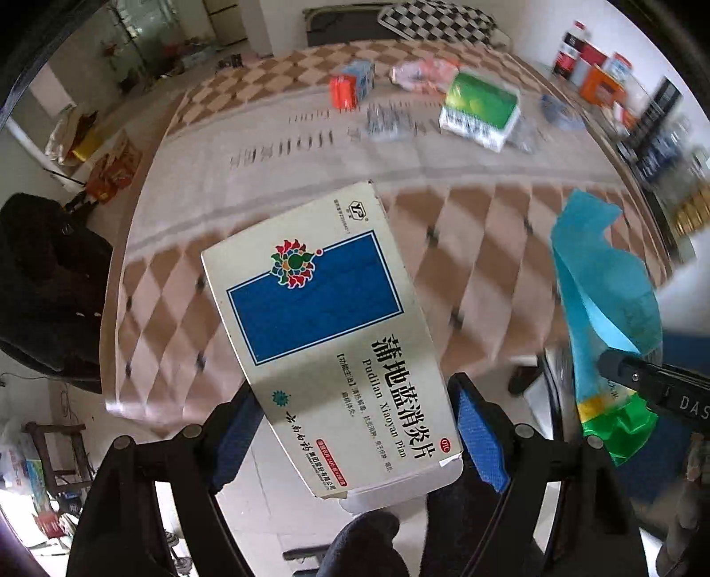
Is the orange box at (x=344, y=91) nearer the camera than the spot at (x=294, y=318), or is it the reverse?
The spot at (x=294, y=318).
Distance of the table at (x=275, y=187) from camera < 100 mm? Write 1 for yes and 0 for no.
0
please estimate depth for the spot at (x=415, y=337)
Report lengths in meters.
Around 0.087 m.
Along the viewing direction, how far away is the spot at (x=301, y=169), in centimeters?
Around 26.9 cm.
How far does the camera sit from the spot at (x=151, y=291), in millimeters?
Around 238 mm.
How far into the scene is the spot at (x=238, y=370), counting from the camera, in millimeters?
Around 211 mm.
